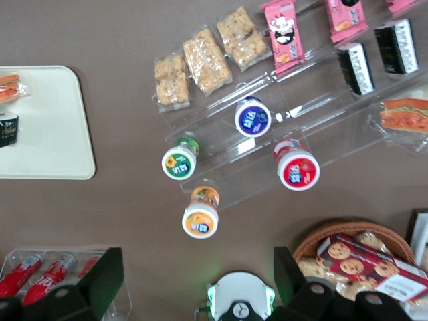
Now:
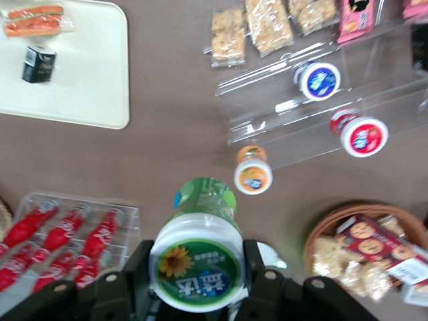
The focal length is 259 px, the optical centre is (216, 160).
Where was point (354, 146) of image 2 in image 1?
[291, 181]
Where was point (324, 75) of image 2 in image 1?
[254, 113]
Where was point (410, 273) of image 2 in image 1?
[399, 290]
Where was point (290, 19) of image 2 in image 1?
[227, 57]
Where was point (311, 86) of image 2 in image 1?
[245, 124]
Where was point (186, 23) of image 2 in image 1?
[133, 73]
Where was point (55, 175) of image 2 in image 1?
[35, 229]
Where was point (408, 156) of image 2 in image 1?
[374, 169]
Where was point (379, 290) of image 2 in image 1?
hidden
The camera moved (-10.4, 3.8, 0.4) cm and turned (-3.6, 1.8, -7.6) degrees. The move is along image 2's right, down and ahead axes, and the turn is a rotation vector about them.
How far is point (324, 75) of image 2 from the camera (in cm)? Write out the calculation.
Match in image 1: (254, 113)
Lens distortion: small
With the camera's turn undone = (254, 113) rotated by (3.6, -1.8, 7.6) degrees = (253, 101)
Parallax in x = 253 - 324 = -71 px
Pixels from centre = 253 - 216 = 37 px
Depth = (focal length * move right - pixels from centre * move ahead) / parallax = (259 * (-10.4) - 37 * 0.4) / (-71) = (-2693.6 - 14.8) / (-71) = -2708.4 / (-71) = 38.1 cm
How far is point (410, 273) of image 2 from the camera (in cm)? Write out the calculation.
Match in image 1: (399, 290)
Lens distortion: small
With the camera's turn undone = (399, 290) rotated by (3.6, -1.8, 7.6) degrees = (365, 289)
Parallax in x = 365 - 410 = -45 px
Pixels from centre = 365 - 216 = 149 px
Depth = (focal length * move right - pixels from centre * move ahead) / parallax = (259 * (-10.4) - 149 * 0.4) / (-45) = (-2693.6 - 59.6) / (-45) = -2753.2 / (-45) = 61.2 cm
